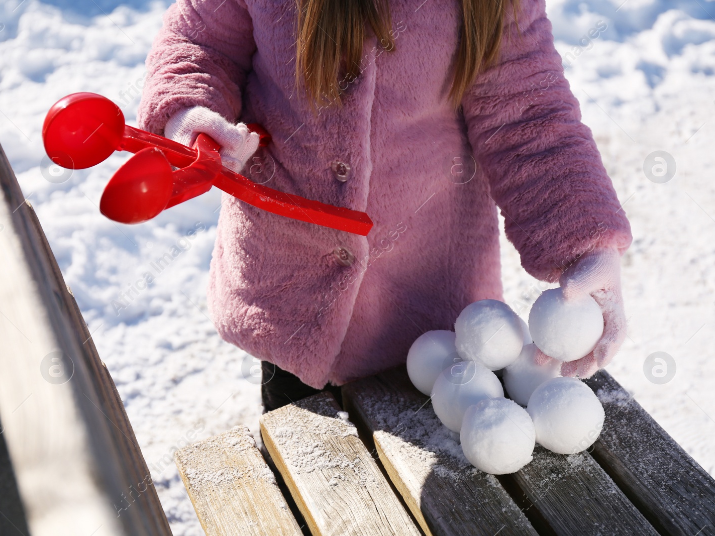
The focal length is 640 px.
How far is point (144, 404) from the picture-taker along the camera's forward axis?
1.84m

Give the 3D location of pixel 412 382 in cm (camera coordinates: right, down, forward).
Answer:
(9, 18, 103)

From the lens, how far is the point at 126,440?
525 mm

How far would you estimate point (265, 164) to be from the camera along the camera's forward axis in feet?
3.29

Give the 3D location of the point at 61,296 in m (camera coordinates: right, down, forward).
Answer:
(-0.30, 0.03, 0.65)

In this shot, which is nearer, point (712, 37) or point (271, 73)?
point (271, 73)

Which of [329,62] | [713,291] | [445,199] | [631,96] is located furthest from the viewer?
[631,96]

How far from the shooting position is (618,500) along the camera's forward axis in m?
0.84

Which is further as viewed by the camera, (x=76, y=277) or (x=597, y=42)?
(x=597, y=42)

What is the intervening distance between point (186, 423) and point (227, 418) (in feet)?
0.38

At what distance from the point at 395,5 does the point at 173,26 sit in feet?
1.21

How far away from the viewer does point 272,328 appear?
106 centimetres

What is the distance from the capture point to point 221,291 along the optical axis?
116cm

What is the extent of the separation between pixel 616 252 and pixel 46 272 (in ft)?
2.40

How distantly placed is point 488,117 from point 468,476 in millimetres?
524

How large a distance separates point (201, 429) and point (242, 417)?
0.39 ft

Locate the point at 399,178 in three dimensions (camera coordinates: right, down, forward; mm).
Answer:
(65, -139, 995)

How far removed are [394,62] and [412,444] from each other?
1.82 feet

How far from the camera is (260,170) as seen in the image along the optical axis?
39.8 inches

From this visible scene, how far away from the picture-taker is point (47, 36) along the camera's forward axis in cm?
321

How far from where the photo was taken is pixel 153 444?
174 centimetres

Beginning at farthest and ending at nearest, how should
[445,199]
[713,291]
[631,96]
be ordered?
1. [631,96]
2. [713,291]
3. [445,199]

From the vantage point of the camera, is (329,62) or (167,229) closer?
(329,62)
